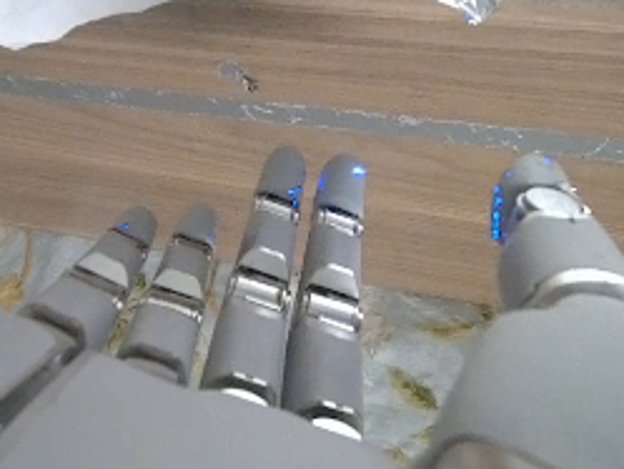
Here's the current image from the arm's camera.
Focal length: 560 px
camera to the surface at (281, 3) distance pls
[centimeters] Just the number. 23.4
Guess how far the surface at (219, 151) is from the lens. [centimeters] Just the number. 35.5
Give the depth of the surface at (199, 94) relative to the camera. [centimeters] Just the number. 30.2
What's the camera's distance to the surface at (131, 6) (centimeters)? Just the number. 23.7
